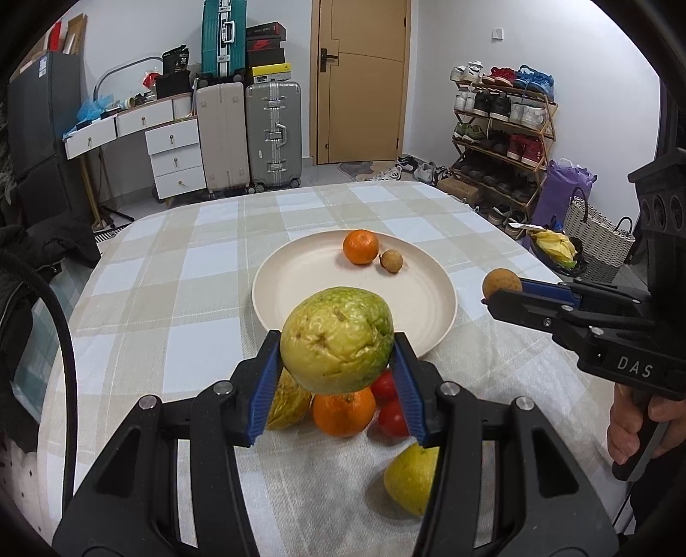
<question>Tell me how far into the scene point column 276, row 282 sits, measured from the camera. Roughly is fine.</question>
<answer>Around 1 ft</answer>
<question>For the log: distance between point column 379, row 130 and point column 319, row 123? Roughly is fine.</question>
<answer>Around 3 ft</answer>
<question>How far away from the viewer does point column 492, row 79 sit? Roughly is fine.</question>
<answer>Around 4 ft</answer>
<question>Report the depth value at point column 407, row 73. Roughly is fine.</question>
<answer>Around 9 ft</answer>
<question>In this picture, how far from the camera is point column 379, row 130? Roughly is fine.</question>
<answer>Around 10 ft</answer>
